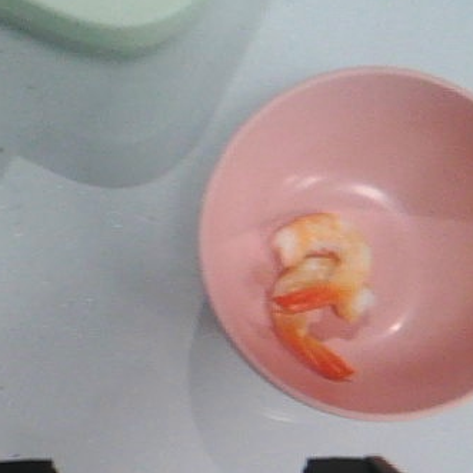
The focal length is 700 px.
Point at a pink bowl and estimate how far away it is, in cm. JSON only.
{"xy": [395, 152], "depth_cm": 29.7}
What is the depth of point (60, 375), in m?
0.31
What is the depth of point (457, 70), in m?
0.34
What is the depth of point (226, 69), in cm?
33.4
